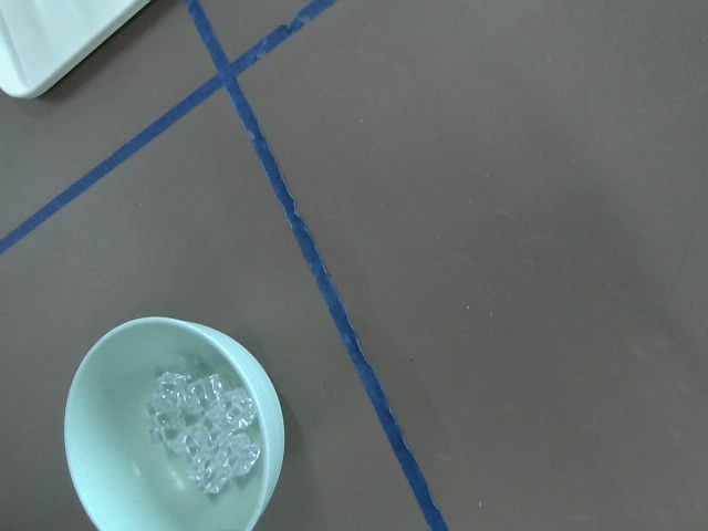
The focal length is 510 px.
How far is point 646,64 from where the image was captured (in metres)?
0.25

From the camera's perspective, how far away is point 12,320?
0.39 m

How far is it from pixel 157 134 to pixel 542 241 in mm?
258

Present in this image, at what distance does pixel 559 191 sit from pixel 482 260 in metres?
0.05

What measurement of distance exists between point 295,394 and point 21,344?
0.23 metres

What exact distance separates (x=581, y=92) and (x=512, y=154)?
0.04 meters

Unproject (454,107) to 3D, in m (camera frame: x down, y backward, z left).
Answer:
(-0.085, -0.279, -0.054)

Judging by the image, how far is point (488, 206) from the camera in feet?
0.89

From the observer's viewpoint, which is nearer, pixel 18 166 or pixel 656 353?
pixel 656 353

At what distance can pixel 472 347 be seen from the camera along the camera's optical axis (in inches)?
10.75

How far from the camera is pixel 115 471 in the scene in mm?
311

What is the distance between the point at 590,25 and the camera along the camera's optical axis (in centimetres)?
25.6

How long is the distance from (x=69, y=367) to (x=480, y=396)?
293 millimetres

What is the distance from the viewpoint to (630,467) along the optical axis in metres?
0.25

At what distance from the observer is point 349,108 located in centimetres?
30.0

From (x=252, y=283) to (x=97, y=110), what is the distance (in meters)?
0.18

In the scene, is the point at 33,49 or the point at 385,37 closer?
the point at 385,37

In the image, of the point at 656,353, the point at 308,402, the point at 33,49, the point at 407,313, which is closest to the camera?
the point at 656,353

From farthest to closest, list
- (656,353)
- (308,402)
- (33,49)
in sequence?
(33,49)
(308,402)
(656,353)

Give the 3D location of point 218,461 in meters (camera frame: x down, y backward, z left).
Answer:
(0.121, -0.312, 0.084)

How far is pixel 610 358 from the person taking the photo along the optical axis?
0.821ft

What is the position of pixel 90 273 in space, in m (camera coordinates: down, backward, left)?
(0.007, -0.367, 0.190)

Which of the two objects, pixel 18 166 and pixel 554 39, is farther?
pixel 18 166
